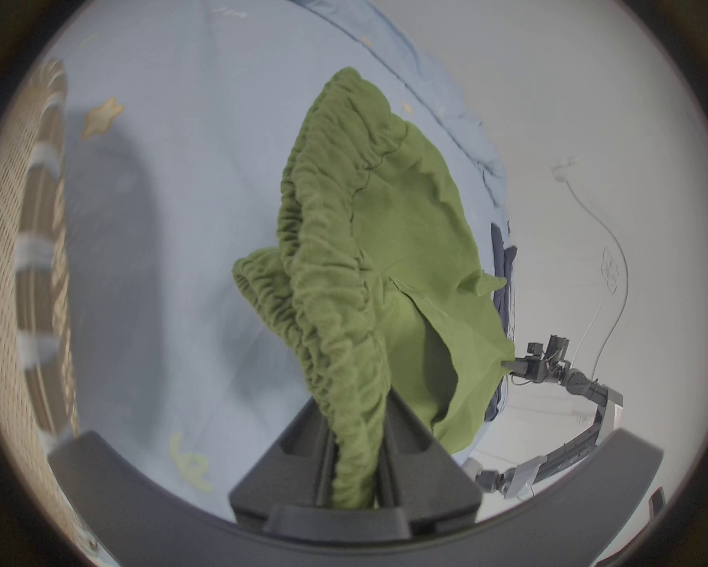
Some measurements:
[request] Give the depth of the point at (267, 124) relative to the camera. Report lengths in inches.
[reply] 4.5 in
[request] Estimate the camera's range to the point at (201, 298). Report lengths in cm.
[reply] 9.0 cm
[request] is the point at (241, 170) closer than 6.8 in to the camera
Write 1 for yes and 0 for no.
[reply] 1
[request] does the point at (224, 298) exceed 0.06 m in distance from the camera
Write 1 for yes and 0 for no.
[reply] 1
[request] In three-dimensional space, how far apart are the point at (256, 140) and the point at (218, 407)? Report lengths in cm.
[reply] 18.3 cm
